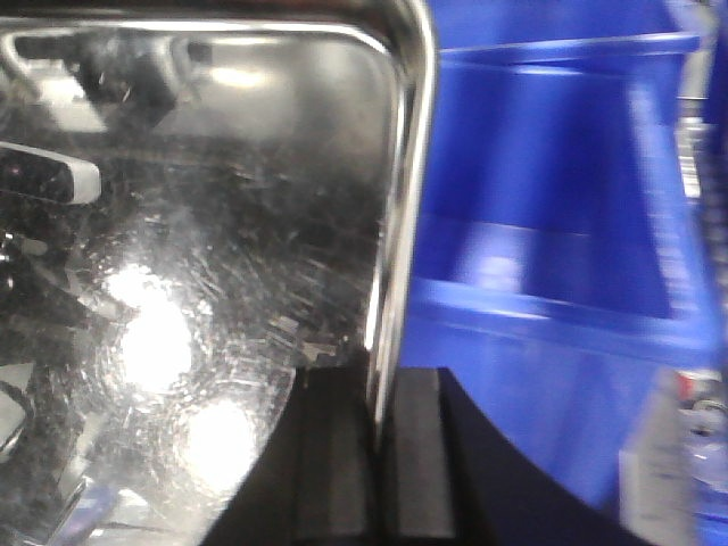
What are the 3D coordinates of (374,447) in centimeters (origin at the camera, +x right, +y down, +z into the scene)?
(0.2, 3.3, 9.8)

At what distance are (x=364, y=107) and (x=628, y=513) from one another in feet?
1.120

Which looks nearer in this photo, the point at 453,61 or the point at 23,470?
the point at 23,470

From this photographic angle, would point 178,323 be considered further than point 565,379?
No

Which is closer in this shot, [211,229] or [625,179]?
[211,229]

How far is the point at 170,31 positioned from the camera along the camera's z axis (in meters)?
0.185

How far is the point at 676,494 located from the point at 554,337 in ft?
0.695

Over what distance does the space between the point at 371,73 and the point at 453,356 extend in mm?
185

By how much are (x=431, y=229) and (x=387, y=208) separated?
513 mm

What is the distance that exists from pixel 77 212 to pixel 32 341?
0.045m

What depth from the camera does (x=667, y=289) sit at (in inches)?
11.63

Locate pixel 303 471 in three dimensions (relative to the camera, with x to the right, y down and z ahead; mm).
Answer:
(-9, 34, 88)

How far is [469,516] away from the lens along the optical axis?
2.99 inches

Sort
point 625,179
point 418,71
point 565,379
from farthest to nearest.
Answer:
point 625,179, point 565,379, point 418,71

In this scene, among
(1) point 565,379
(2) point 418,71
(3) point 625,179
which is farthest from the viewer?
(3) point 625,179

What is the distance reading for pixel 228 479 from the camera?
0.511ft

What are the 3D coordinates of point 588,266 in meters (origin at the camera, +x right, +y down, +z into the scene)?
(0.222, 0.012, 0.560)

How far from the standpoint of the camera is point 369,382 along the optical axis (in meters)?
0.112

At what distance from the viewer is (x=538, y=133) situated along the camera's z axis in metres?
0.571

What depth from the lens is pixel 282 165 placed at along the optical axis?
7.00 inches

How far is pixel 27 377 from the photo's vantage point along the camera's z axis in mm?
183

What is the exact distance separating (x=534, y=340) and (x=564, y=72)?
0.356 meters

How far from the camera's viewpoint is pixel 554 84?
543mm
